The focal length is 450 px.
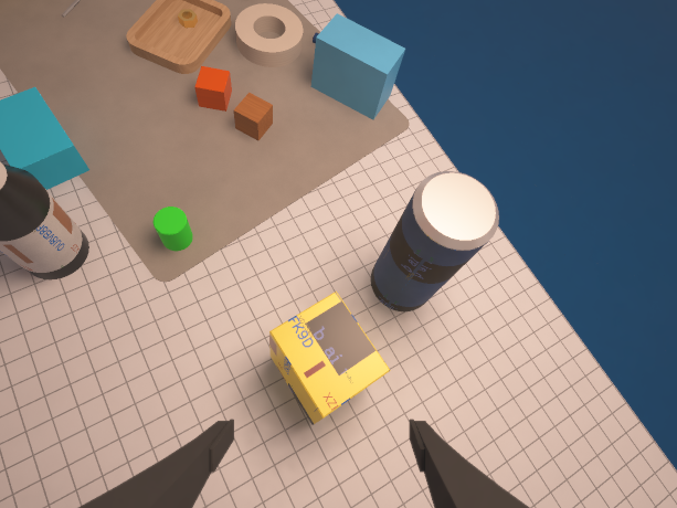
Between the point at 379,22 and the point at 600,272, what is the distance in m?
1.15

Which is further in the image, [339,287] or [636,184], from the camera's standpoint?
[636,184]

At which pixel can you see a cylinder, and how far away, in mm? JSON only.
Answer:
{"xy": [173, 228], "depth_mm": 343}

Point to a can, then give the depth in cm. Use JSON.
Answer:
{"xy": [433, 239], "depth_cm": 25.6}

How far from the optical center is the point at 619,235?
4.676 ft

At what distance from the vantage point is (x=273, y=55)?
17.61 inches

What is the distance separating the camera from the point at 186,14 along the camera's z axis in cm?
46.3

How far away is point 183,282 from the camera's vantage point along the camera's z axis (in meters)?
0.36

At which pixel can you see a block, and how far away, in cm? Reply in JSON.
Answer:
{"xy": [253, 116], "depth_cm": 40.2}

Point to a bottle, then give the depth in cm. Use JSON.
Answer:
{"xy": [32, 224], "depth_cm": 28.6}

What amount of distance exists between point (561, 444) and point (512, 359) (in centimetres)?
7.1

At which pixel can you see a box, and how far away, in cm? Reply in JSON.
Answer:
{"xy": [325, 357], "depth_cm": 27.3}

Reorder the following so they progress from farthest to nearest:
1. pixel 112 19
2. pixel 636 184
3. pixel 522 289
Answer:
pixel 636 184 → pixel 112 19 → pixel 522 289

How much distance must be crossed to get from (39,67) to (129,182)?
0.15m

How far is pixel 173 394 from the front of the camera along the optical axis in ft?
1.07

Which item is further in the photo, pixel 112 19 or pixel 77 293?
pixel 112 19

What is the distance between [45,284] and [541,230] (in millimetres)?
1355

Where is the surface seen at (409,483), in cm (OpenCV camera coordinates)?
(5.1, 16.5, 32.3)

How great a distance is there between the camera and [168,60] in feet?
1.41

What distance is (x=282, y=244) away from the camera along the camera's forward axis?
385 millimetres

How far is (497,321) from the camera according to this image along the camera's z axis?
0.38m

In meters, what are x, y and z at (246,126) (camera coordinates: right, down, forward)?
(-0.083, -0.116, 0.412)
